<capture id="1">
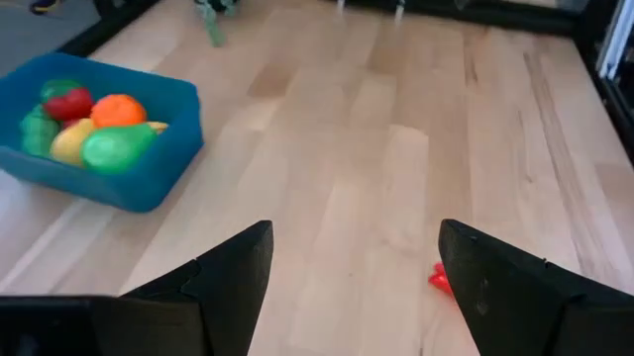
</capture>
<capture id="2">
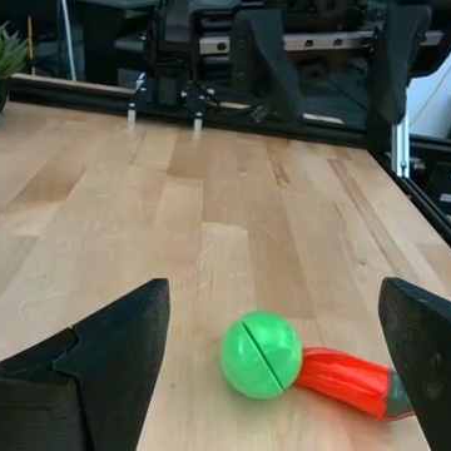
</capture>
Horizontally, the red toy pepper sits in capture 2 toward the right.
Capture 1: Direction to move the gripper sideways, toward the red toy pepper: left.
